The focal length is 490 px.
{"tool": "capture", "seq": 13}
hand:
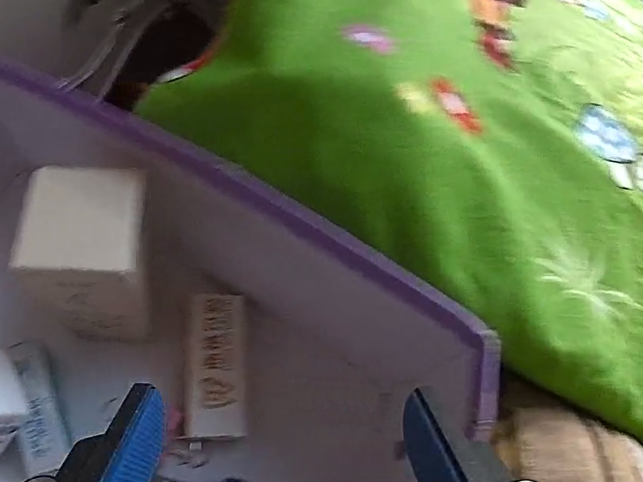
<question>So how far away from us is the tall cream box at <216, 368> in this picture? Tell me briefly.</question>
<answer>25.4 cm, roughly.</answer>
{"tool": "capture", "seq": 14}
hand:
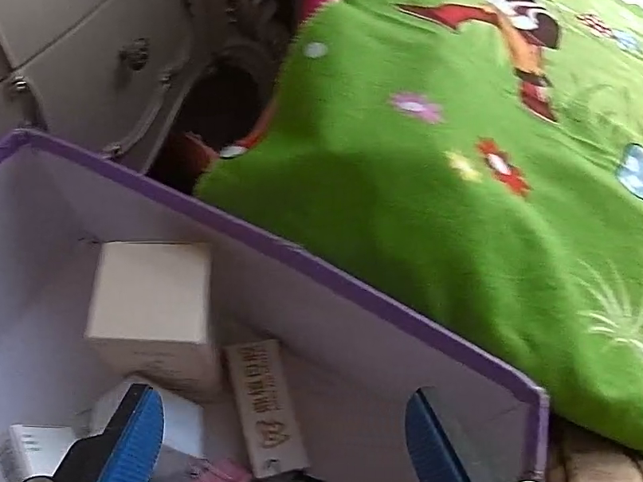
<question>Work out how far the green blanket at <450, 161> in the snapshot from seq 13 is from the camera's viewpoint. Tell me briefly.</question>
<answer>Maybe 18.7 cm.</answer>
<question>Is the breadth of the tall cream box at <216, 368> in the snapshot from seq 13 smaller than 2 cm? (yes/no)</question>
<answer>No.</answer>
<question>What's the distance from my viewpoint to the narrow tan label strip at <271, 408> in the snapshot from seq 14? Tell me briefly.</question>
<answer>26.6 cm.</answer>
